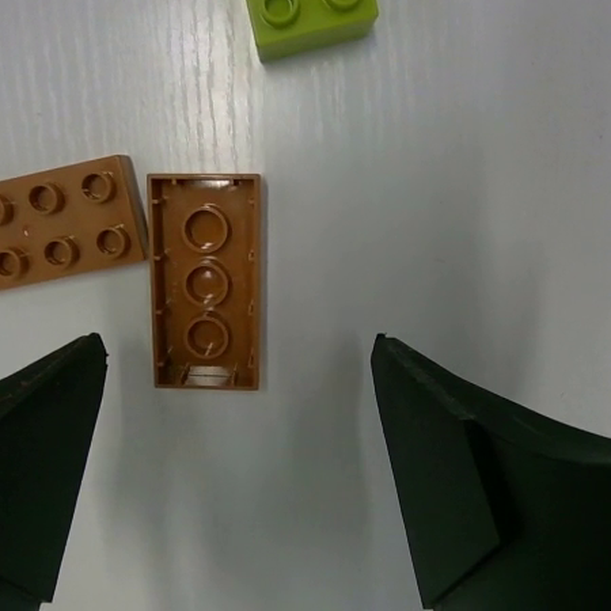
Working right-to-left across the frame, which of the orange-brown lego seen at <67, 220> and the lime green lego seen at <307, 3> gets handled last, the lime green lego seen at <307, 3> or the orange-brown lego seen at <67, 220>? the orange-brown lego
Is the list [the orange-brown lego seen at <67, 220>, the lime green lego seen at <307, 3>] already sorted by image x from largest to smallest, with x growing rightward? no
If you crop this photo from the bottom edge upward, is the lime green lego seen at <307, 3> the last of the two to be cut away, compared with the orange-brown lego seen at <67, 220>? yes
